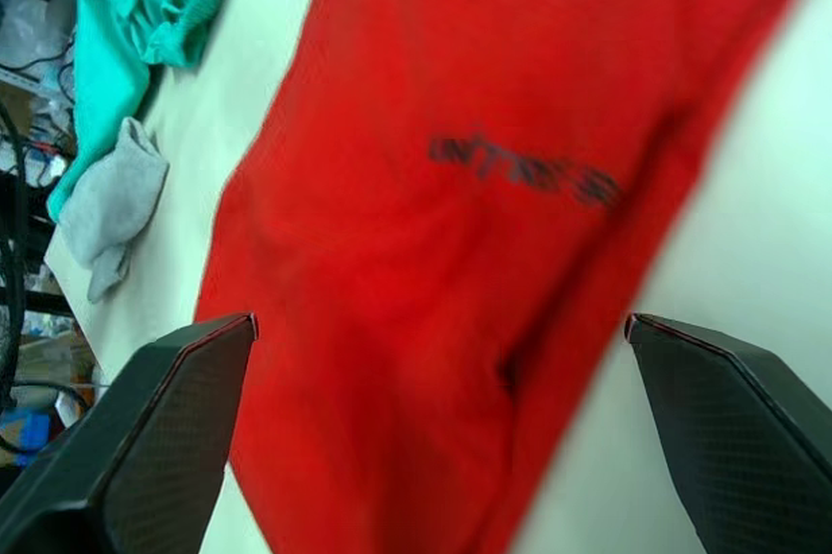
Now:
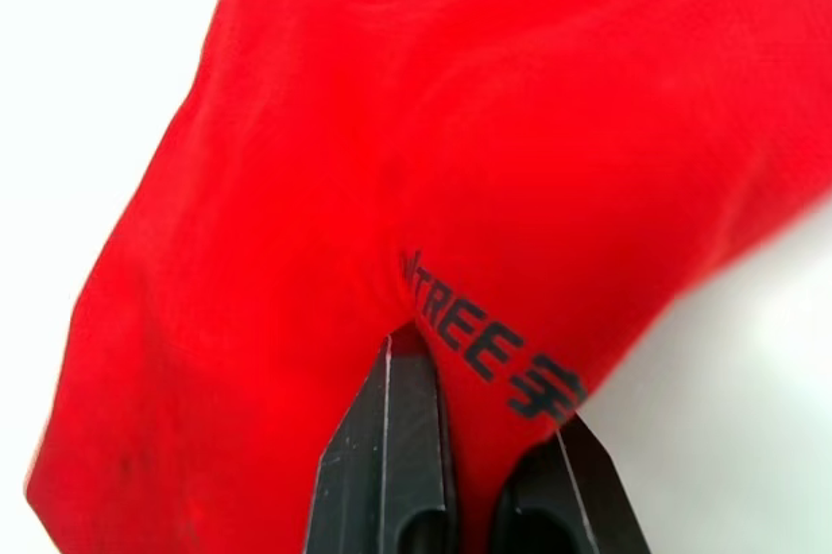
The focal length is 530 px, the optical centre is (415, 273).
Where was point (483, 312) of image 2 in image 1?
moved
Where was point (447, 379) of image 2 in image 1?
moved
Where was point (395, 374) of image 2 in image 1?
moved
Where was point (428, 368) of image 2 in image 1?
moved
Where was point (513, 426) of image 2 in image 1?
moved
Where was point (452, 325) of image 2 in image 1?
moved
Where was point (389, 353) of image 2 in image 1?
moved
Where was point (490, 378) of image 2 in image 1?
moved
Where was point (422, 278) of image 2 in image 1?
moved
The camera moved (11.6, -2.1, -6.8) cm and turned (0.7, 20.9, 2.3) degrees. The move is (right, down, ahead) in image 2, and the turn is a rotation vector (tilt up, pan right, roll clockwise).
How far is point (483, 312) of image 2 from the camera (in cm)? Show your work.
Same point in image 1: it moved, so can't triangulate
Depth ≈ 6.7 cm
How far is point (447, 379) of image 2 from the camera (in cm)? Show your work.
Same point in image 1: it moved, so can't triangulate
Depth ≈ 6.6 cm
